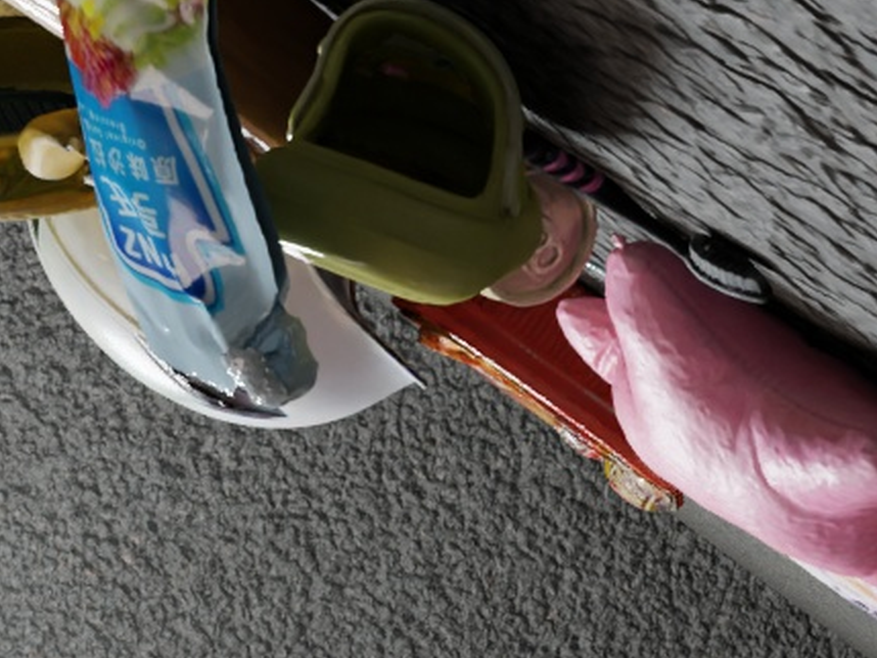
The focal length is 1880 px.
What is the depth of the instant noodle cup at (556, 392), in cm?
105.8
